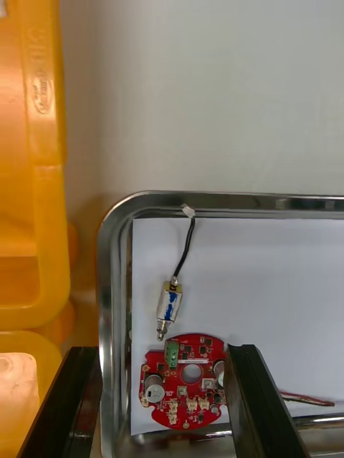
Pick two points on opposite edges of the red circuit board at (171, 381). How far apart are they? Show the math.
Actual size: about 6.9 cm
Opposite edges: (140, 382), (217, 381)
Apparent size = sqrt((217 - 140)^2 + (382 - 381)^2) = 77 px
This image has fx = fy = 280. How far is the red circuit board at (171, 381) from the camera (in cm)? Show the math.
Distance from the camera = focal length * actual size / apparent size = 280 * 6.9 / 77 = 25.1 cm
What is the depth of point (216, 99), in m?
0.208
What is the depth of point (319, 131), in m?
0.225
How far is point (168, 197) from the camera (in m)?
0.189
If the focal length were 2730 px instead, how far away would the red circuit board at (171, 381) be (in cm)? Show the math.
Distance from the camera = focal length * actual size / apparent size = 2730 * 6.9 / 77 = 244.6 cm
